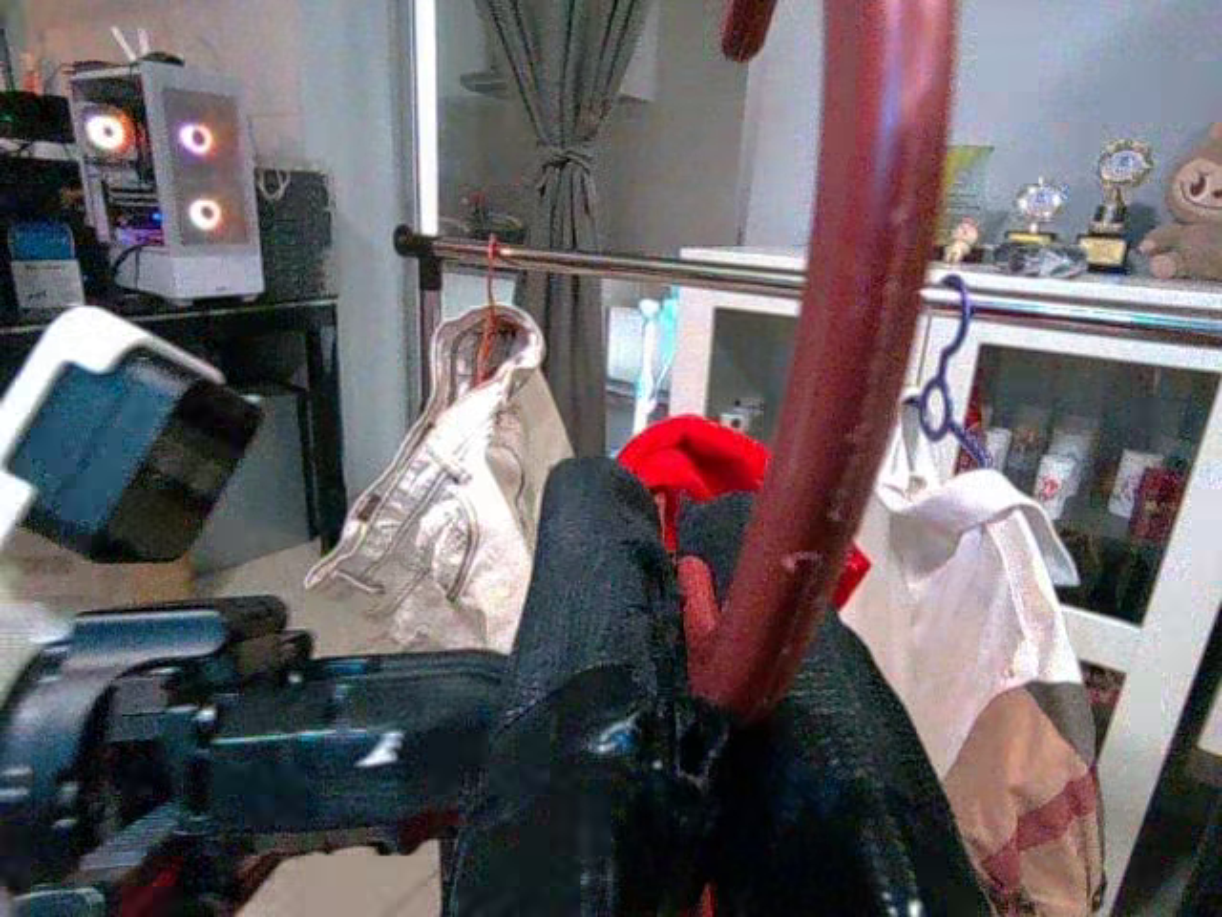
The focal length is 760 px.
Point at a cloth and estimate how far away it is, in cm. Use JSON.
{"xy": [434, 553], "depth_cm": 63.4}
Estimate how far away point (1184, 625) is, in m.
0.810
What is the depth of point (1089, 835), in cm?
38.5
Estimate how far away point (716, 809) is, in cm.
5.9
